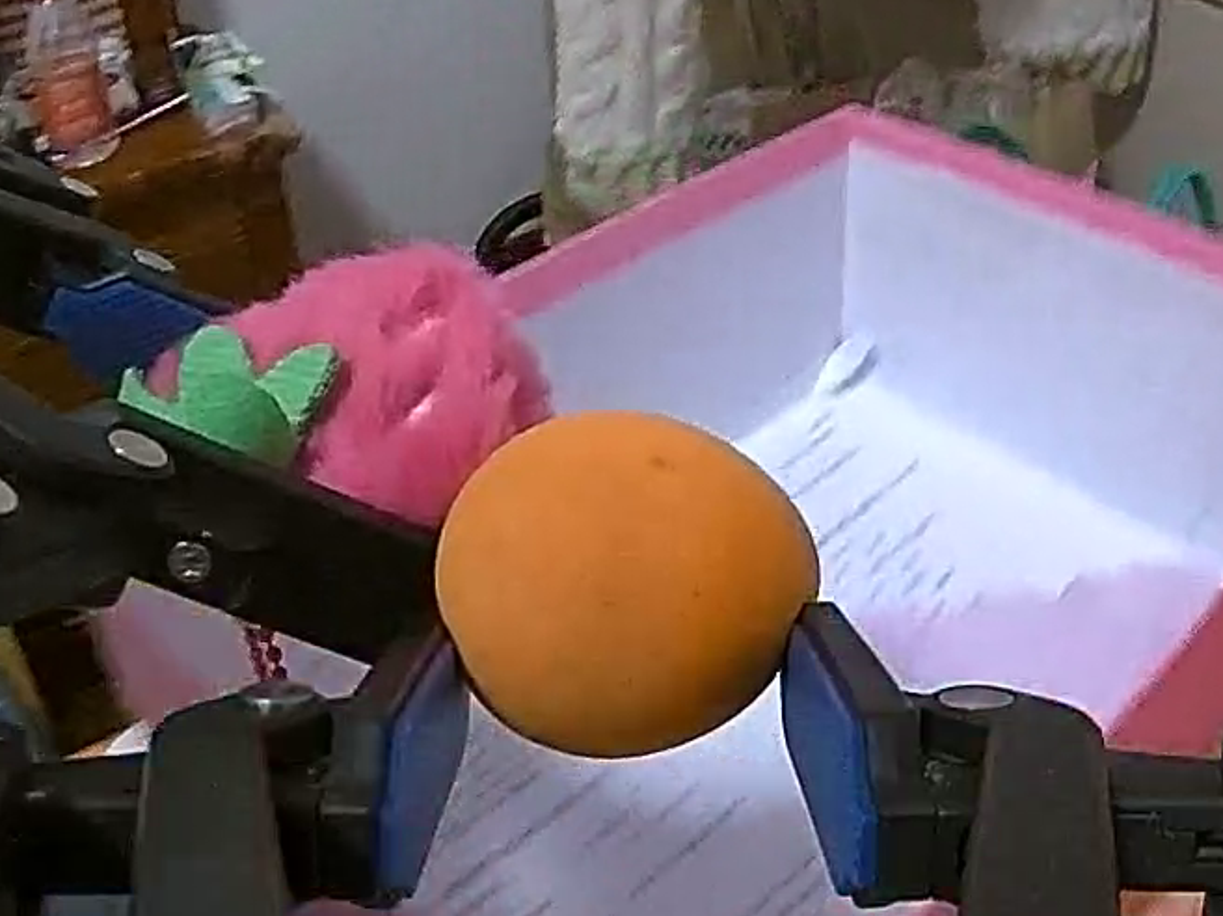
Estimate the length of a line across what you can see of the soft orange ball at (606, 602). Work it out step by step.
Physical size: about 3.6 cm
Edges: (536, 740), (696, 429)
Size in pixels = sqrt((696 - 536)^2 + (740 - 429)^2) = 350 px
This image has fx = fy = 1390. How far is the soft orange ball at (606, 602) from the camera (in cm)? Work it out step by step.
Depth = focal length * physical size / size in pixels = 1390 * 3.6 / 350 = 14.3 cm
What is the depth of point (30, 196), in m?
0.21
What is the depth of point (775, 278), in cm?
45.6
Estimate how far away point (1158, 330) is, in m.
0.39
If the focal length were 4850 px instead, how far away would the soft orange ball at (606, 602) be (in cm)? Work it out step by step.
Depth = focal length * physical size / size in pixels = 4850 * 3.6 / 350 = 49.9 cm
